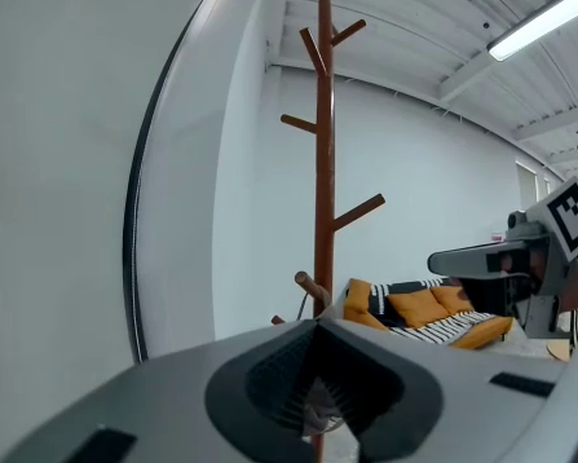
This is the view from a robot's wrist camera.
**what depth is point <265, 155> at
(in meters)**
1.476 meters

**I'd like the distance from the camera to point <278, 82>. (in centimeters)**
144.2 centimeters

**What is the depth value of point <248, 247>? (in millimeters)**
1272 millimeters

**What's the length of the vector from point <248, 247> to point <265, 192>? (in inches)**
18.4 inches

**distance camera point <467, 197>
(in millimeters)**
1632 millimeters

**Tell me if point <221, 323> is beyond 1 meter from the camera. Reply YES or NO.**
NO

